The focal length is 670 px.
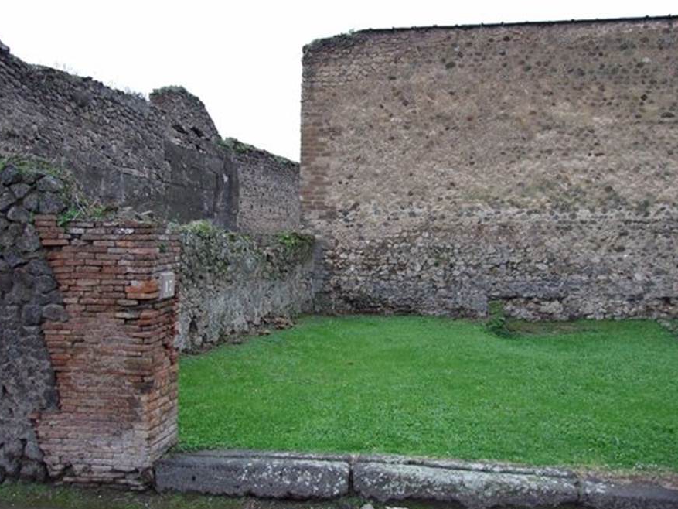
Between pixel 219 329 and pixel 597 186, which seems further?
pixel 597 186

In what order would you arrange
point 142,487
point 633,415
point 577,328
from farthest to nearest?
1. point 577,328
2. point 633,415
3. point 142,487

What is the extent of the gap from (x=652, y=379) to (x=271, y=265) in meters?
5.98

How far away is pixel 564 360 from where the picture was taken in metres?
8.32

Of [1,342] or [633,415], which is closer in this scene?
[1,342]

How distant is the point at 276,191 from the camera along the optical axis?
62.1 feet

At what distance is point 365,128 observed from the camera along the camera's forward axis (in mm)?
13053

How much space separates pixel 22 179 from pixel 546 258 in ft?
31.9

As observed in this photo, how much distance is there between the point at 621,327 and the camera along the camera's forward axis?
11.4 meters

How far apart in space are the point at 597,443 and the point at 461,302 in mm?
7748

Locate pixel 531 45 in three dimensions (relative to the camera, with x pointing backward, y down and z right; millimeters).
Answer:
(-12390, -3877, 3570)

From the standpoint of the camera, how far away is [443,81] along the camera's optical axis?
1275cm

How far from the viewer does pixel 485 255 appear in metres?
12.5

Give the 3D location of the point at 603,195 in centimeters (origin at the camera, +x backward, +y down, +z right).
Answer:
(-1211, -108, 482)

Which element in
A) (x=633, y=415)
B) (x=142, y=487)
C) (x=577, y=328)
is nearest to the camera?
(x=142, y=487)

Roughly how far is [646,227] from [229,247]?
24.6ft

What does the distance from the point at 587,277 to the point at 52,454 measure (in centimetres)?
1002

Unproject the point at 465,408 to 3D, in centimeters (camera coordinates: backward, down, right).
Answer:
(-579, 133, 110)

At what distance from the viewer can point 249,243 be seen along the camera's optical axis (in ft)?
33.5

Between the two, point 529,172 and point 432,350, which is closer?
point 432,350

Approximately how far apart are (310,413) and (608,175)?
876 cm

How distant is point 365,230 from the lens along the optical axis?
42.7ft

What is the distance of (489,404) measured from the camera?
594cm
